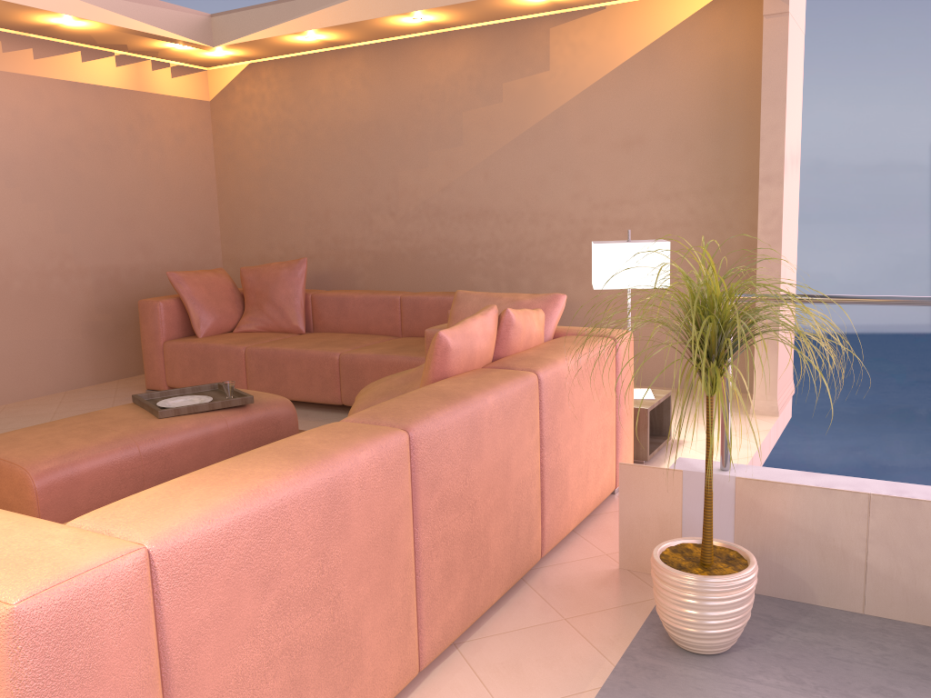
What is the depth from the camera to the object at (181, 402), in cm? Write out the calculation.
Opposite edges: (156, 404), (212, 396)
Actual span across the line of sight ≈ 25.5 cm
Span in pixels = √((212 − 156)² + (404 − 396)²) = 57 px
Focal length ≈ 810 px
Depth = focal length × actual span ÷ span in pixels = 810 × 25.5 ÷ 57 = 362.4 cm
